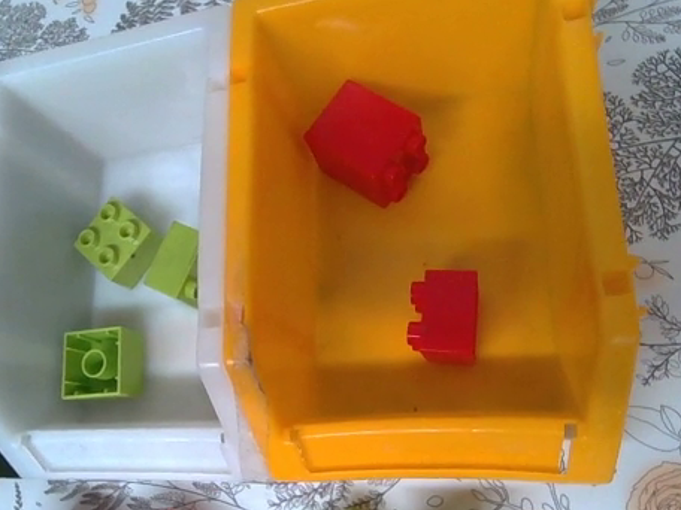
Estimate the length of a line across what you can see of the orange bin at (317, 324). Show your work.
Physical size ≈ 12.2 cm
Edges: (224, 223), (620, 223)
Apparent size = 620 − 224 = 396 px
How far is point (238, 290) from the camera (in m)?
0.194
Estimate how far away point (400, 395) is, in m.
0.244
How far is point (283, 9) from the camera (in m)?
0.212
